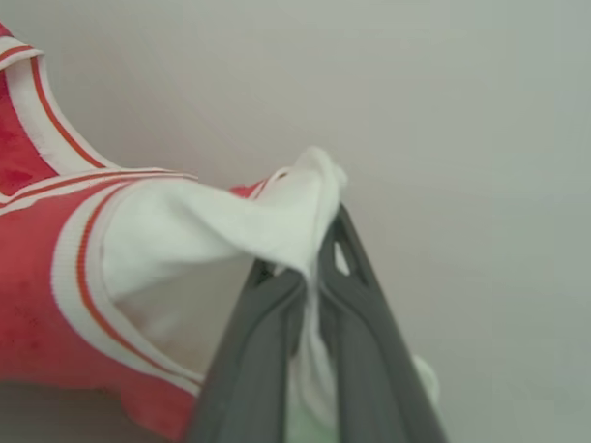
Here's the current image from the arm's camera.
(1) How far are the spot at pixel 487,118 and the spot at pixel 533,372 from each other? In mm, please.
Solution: 206 millimeters
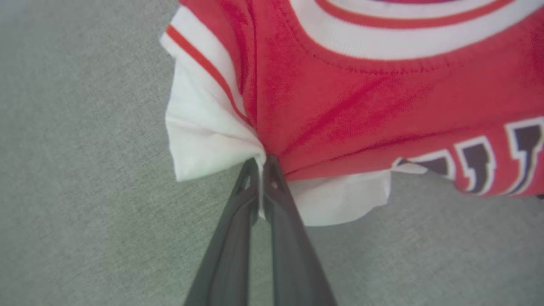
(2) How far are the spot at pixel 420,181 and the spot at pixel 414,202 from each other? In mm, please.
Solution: 11 millimeters
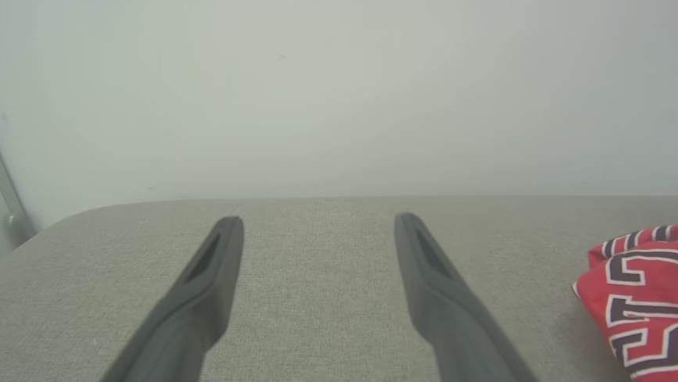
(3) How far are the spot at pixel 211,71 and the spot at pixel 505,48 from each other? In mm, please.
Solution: 469 millimeters
